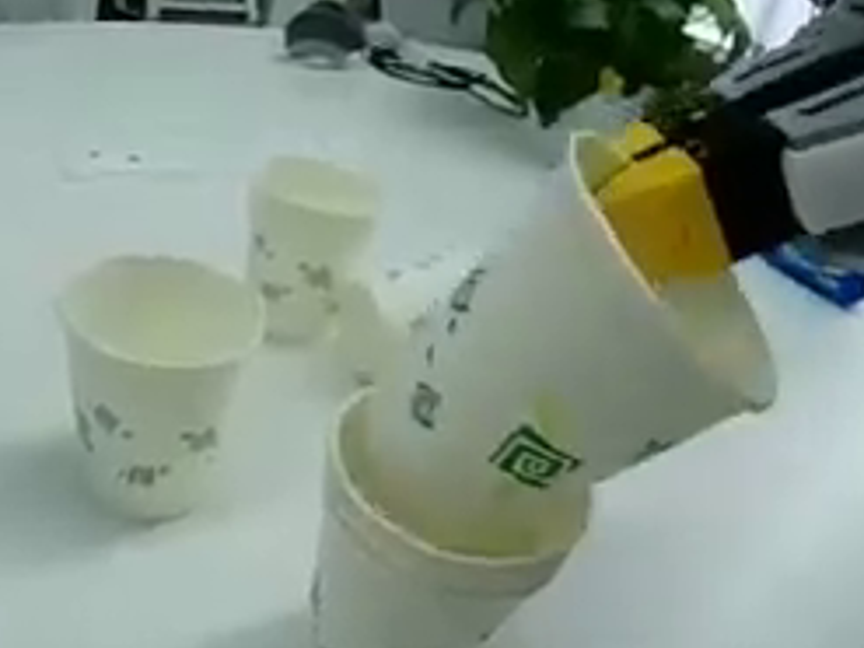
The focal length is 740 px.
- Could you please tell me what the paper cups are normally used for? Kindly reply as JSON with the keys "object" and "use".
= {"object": "paper cup", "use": "holding drinks"}
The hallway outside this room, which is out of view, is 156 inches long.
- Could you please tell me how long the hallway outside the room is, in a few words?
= 156 inches
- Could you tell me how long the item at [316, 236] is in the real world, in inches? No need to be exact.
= 4
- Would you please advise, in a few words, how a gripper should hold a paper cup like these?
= Grip gently to avoid crushing it.
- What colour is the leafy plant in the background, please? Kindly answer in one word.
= Green
